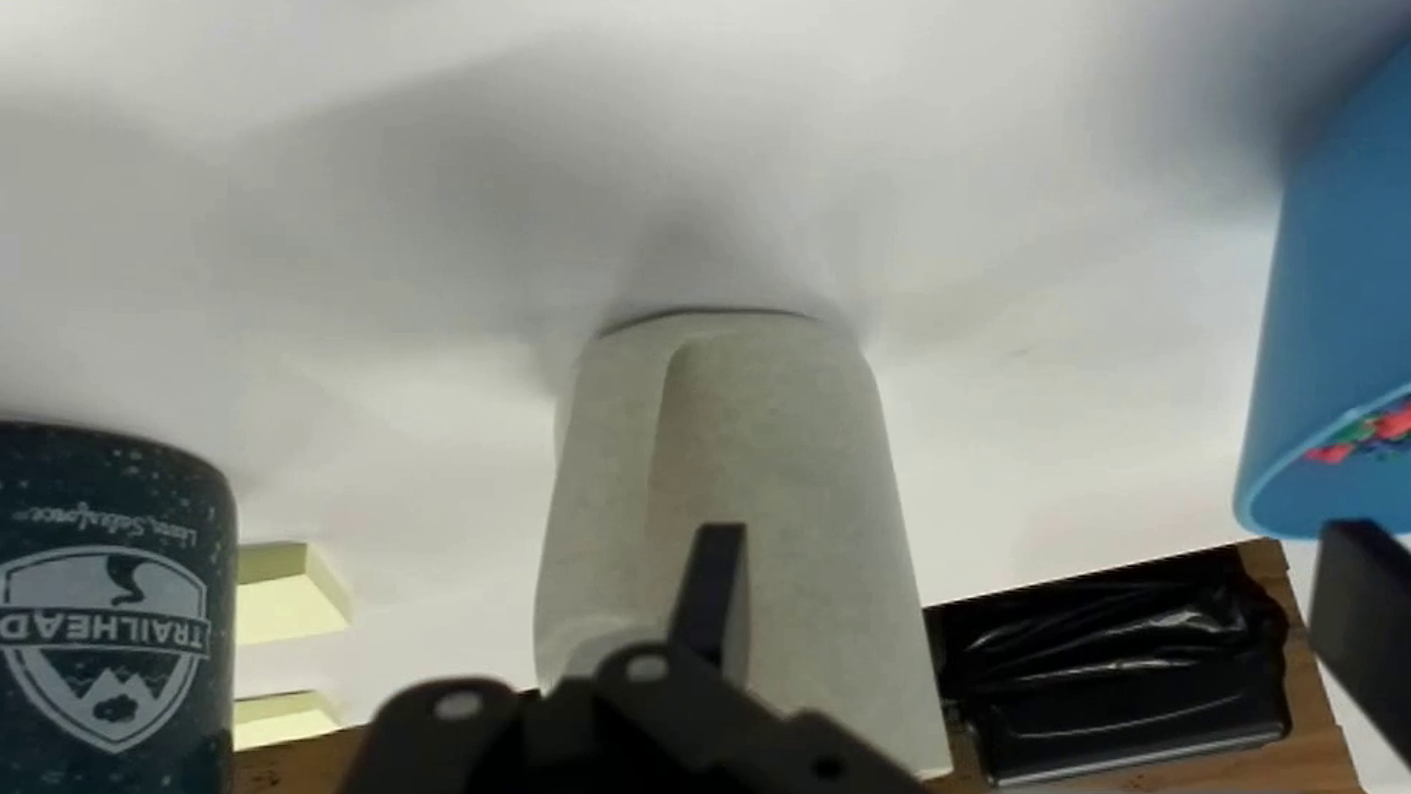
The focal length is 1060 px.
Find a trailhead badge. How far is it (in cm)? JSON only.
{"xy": [94, 619], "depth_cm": 22.0}
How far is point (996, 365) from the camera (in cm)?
29.0
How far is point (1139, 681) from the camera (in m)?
1.623
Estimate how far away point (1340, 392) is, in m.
0.156
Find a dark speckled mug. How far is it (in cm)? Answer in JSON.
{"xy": [68, 521], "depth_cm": 22.3}
